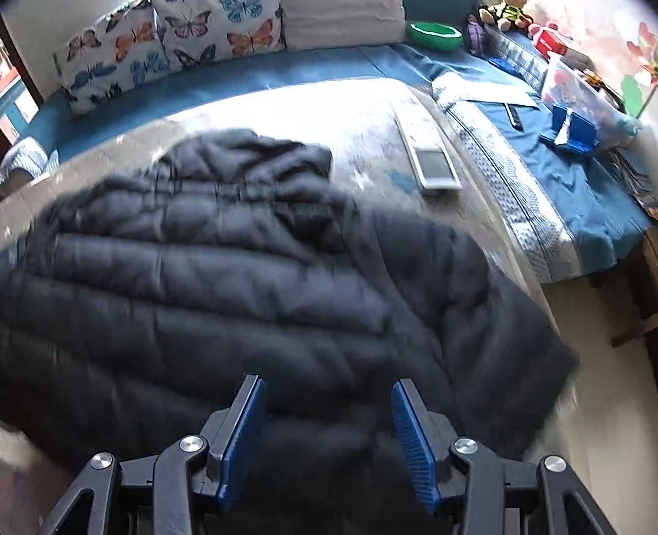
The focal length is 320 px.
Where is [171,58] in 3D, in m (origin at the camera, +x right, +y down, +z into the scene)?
(-0.659, -0.914, 1.007)

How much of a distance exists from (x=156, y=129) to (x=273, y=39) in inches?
43.41

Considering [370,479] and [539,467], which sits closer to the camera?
[539,467]

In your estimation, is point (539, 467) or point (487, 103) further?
point (487, 103)

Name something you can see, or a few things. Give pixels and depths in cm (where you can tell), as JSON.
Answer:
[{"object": "white remote", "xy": [430, 156], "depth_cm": 28.4}, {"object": "blue stand", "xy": [571, 132], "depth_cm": 75.4}, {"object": "green bowl", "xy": [433, 35]}, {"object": "clear box", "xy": [577, 83]}]

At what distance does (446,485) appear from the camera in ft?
0.187

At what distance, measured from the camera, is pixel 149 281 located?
0.157 m

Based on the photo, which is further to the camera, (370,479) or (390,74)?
(390,74)

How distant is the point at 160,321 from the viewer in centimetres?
14.5

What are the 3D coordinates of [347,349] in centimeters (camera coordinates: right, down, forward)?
(0.8, 3.6, 13.8)

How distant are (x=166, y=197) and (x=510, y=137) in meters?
0.935

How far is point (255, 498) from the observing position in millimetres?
115

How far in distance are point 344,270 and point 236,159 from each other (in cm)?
11.8

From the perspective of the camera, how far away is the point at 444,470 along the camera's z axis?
61 millimetres

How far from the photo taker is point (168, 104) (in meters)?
0.906

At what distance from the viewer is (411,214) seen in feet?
0.600

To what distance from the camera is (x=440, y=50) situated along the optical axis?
112.9 centimetres

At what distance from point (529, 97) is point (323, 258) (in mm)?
1331
